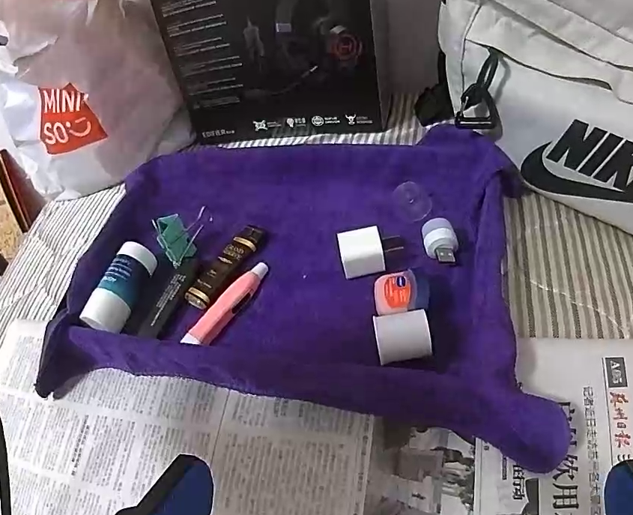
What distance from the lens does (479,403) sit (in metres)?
0.218

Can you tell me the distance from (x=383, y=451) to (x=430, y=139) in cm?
25.7

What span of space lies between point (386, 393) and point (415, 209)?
0.160 meters

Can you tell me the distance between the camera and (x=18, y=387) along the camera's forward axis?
1.125ft

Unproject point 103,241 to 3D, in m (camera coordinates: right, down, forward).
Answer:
(-0.194, -0.021, 0.388)

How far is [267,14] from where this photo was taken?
38.5cm

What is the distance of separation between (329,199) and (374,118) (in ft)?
0.382

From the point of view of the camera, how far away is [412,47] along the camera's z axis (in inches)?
18.54

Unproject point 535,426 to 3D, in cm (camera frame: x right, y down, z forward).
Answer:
(11.1, 8.6, 20.4)

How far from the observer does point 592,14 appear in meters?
0.258

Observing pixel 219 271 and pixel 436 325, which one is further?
pixel 219 271

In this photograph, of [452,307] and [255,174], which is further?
[255,174]

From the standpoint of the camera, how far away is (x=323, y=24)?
1.256ft

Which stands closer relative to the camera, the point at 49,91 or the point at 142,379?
the point at 142,379

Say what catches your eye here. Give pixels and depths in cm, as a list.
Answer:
- pink tube [225, 303]: 32.4 cm
- purple cloth tray [288, 186]: 41.0 cm
- white charger cube [363, 252]: 31.0 cm
- white roll [403, 336]: 25.8 cm
- orange tin [396, 291]: 28.7 cm

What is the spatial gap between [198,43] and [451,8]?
0.244m

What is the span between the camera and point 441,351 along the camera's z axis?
27.2 cm

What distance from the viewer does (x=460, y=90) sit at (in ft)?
1.137
